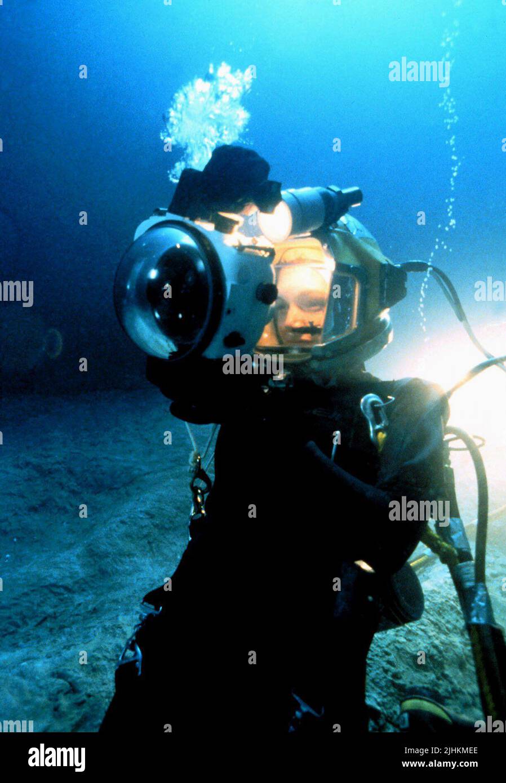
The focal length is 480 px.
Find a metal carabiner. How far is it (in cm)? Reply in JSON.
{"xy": [375, 417], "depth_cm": 92.8}
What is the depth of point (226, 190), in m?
0.86
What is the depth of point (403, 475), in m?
0.81
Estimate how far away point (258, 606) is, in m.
0.89
